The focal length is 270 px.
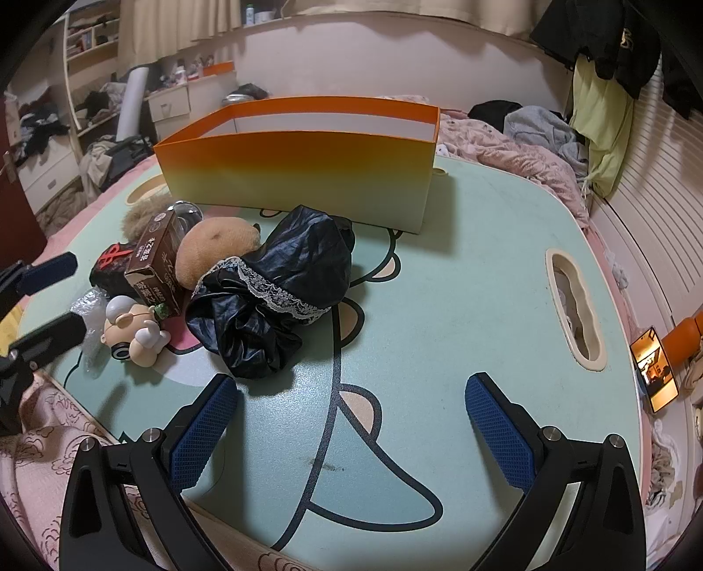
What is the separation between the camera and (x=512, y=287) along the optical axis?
0.158m

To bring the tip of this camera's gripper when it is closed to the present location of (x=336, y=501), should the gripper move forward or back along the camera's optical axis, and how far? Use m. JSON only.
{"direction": "back", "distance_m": 0.044}

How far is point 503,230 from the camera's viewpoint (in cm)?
19.6

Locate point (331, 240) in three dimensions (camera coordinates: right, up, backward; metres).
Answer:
(-0.009, 0.025, -0.115)

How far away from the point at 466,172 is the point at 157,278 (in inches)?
11.81

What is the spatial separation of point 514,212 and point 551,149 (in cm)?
101.0

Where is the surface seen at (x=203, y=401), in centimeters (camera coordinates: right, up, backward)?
(-5.6, -3.9, -8.4)

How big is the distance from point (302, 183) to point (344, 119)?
0.127 metres

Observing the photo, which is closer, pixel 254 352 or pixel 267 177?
pixel 254 352

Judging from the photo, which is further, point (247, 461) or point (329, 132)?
point (329, 132)

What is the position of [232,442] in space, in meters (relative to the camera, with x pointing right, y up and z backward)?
(-0.053, -0.063, -0.097)

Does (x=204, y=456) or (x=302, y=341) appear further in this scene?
(x=302, y=341)

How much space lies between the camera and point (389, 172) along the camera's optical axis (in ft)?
0.499

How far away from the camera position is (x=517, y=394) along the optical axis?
11.3 centimetres

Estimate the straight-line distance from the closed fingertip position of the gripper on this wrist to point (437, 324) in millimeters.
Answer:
50

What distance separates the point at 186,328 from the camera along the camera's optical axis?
5.17 inches

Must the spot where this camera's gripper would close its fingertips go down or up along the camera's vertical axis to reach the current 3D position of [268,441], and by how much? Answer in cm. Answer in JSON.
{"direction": "down", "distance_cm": 2.5}

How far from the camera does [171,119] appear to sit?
1014 mm

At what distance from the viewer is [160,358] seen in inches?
4.70

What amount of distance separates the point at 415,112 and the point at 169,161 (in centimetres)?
23.4

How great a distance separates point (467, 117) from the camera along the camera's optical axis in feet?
3.183

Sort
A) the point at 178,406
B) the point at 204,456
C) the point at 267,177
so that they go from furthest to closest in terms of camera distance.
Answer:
the point at 267,177 > the point at 178,406 > the point at 204,456

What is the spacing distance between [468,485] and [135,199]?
41.9 centimetres

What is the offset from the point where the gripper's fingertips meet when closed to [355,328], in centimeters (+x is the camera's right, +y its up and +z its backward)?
(0.0, 2.1, -0.8)

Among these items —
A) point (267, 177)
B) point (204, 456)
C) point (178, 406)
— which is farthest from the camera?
point (267, 177)

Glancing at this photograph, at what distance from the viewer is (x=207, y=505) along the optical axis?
7.7 cm

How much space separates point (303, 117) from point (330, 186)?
14.8cm
